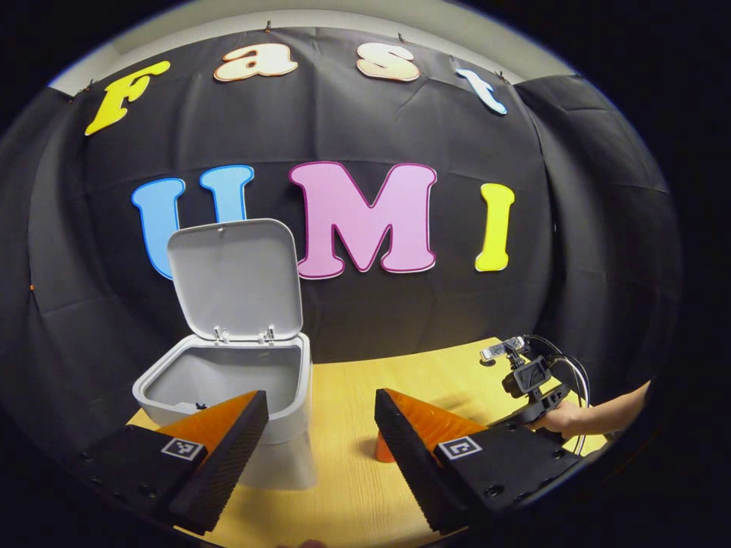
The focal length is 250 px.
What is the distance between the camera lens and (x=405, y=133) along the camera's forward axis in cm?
51.6

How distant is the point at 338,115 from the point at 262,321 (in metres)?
0.54

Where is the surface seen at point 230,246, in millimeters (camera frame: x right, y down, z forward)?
(-181, -45, 290)

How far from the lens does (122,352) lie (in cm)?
46.6

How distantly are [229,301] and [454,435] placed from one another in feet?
1.13

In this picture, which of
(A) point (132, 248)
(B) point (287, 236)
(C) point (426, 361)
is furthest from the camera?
(C) point (426, 361)

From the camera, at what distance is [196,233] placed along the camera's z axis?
0.27 m

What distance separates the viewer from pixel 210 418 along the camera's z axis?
82 millimetres

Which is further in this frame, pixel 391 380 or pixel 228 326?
pixel 391 380

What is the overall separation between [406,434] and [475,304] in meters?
0.74

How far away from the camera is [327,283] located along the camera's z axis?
59.8cm

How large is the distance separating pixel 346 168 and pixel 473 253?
443 mm

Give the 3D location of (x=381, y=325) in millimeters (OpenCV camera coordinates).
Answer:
(48, 166, 683)

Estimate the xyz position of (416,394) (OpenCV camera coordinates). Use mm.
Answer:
(148, 355, 561)

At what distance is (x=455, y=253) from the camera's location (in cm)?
65.5

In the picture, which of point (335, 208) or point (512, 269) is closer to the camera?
point (335, 208)

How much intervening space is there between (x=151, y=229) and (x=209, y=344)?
0.37 meters

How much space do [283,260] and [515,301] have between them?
0.84 metres

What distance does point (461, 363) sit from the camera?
693 millimetres

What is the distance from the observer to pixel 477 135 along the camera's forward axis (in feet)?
1.86

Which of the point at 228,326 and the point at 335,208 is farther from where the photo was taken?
the point at 335,208

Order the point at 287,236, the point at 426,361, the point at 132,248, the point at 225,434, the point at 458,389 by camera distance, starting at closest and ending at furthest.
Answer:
the point at 225,434 → the point at 287,236 → the point at 132,248 → the point at 458,389 → the point at 426,361

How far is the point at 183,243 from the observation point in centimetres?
26.9
